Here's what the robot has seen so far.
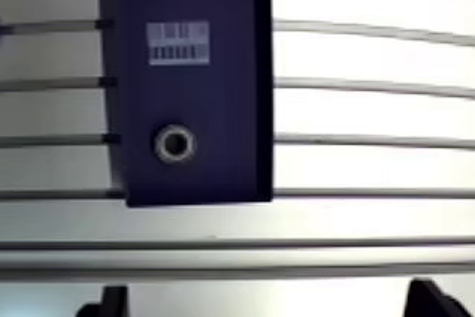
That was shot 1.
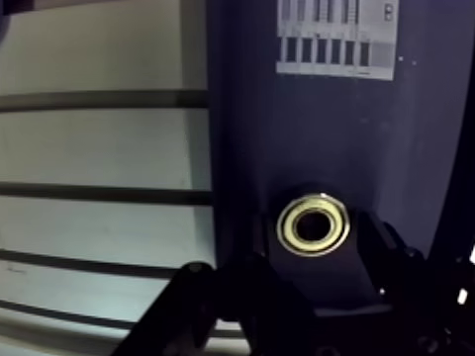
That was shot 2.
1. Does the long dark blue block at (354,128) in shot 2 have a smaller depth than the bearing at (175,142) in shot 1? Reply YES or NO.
YES
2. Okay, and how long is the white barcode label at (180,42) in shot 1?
2.1 inches
